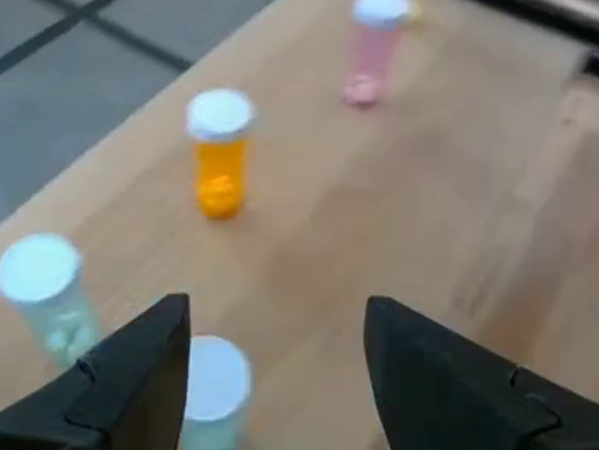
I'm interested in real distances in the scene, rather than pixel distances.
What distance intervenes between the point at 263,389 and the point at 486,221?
0.14 metres

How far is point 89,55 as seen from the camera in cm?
182.2

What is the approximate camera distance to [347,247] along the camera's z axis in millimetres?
268

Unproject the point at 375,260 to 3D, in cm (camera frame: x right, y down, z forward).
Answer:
(3.5, 1.7, 26.6)

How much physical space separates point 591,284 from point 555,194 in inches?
3.58

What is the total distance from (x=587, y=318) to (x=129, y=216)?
0.35m

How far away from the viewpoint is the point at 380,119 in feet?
1.06

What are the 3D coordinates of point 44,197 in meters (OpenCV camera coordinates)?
(-0.128, -0.014, 0.264)

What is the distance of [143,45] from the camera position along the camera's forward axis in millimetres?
1880

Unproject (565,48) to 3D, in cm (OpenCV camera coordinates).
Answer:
(17.5, -11.7, 38.6)

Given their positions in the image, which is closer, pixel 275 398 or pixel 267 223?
pixel 275 398

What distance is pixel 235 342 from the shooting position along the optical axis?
0.763 ft

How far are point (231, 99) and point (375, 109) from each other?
0.12 metres

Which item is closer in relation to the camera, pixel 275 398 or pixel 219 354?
pixel 219 354

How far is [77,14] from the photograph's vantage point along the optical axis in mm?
1950

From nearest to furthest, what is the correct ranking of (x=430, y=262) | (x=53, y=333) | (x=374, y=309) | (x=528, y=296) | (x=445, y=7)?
(x=374, y=309), (x=53, y=333), (x=430, y=262), (x=445, y=7), (x=528, y=296)

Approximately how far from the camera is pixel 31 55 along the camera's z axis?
179.3 centimetres

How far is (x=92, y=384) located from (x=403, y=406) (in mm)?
51

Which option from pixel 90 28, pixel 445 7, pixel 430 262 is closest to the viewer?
pixel 430 262

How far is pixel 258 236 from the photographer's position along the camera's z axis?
266 millimetres

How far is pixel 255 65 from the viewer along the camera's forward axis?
0.34 metres

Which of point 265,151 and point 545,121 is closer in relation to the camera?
point 265,151

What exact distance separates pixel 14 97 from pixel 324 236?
1725 millimetres
